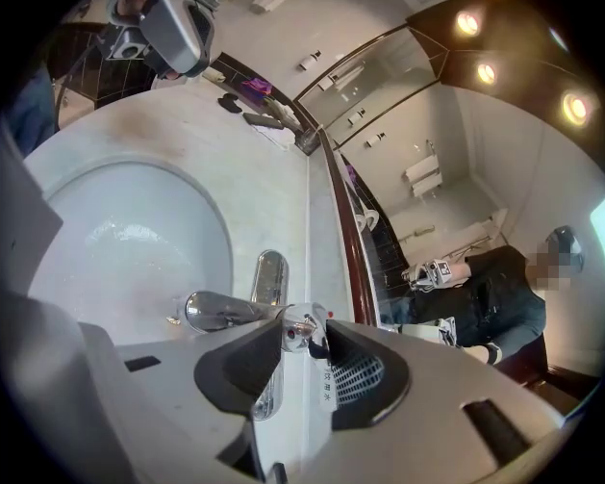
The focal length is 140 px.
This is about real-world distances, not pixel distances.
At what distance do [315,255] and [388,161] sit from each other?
1.31 meters

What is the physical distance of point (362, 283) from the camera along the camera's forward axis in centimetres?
21.3

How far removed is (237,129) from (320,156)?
351mm

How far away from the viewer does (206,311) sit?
84 mm

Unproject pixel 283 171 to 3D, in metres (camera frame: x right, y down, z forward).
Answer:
(-0.062, -0.226, 0.439)

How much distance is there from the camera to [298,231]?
362 millimetres

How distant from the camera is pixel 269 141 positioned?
1.516ft

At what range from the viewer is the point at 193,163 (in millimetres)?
218

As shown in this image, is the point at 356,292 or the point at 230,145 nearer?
the point at 356,292

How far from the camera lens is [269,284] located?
23.5 centimetres

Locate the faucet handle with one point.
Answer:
[297, 325]

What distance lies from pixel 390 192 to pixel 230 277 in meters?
1.65

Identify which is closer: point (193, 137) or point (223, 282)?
point (223, 282)

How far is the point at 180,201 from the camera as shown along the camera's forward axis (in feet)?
0.68

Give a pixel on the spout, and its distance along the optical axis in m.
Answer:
(219, 311), 0.094 m

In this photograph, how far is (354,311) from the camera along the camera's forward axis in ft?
0.65

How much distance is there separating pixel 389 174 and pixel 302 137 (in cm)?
97.3

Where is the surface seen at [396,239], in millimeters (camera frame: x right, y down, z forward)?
(1078, -36, 1495)

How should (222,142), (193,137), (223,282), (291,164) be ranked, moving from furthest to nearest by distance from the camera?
(291,164)
(222,142)
(193,137)
(223,282)
